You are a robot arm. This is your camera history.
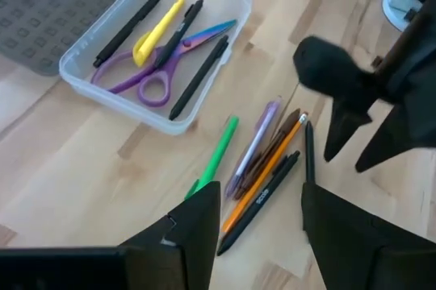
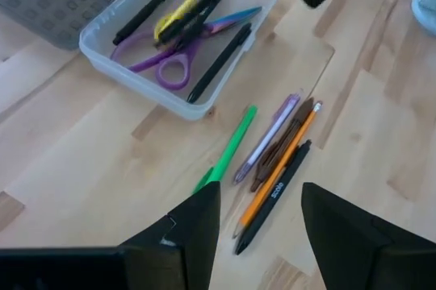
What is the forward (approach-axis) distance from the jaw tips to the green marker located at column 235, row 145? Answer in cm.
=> 17.6
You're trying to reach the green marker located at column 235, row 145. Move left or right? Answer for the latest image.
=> left
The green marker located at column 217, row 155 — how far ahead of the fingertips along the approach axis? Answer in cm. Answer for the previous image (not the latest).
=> 17.8
